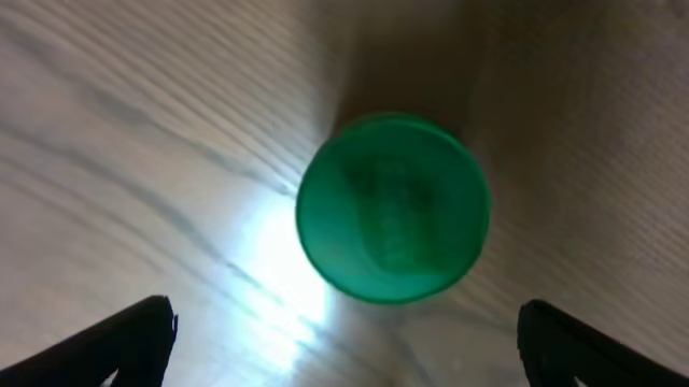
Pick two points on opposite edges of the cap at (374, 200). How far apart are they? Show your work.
Physical size: about 6.4 cm
Edge pixels: (311, 163), (476, 259)
Apparent size = sqrt((476 - 311)^2 + (259 - 163)^2) = 191 px
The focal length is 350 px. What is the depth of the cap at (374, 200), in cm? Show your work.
Depth = focal length * physical size / apparent size = 350 * 6.4 / 191 = 11.7 cm
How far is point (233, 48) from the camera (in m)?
0.18
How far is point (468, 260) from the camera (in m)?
0.12
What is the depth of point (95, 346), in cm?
6.8
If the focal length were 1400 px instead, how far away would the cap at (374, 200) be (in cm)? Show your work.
Depth = focal length * physical size / apparent size = 1400 * 6.4 / 191 = 46.9 cm
